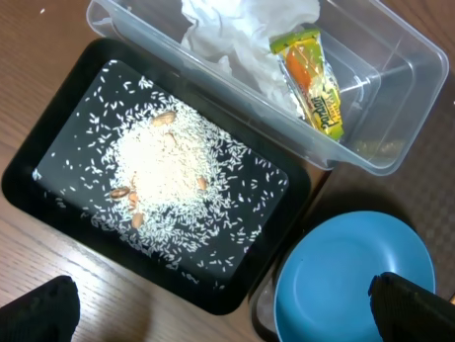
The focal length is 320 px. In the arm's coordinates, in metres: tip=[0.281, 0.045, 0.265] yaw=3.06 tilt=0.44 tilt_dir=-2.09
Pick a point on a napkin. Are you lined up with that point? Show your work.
Napkin: at (240, 25)
Going straight down, the gripper lands at: (173, 194)
Error right in the image ≈ 0.066 m
Error up in the image ≈ 0.180 m
Image right, in the arm's axes = (cos(yaw), sin(yaw)) = (cos(3.06), sin(3.06)) = (-0.997, 0.082)
Image up, in the arm's axes = (-sin(yaw), cos(yaw)) = (-0.082, -0.997)
Move = error right × image right + error up × image up = 0.066 × (-0.997, 0.082) + 0.180 × (-0.082, -0.997) = (-0.081, -0.174) m
Goal = tip + move = (0.281, 0.045) + (-0.081, -0.174) = (0.200, -0.129) m
Length of the move = √((-0.081)² + (-0.174)²) = 0.192 m
Lined up (within 0.02 m)? 0.192 ≥ 0.02, so no
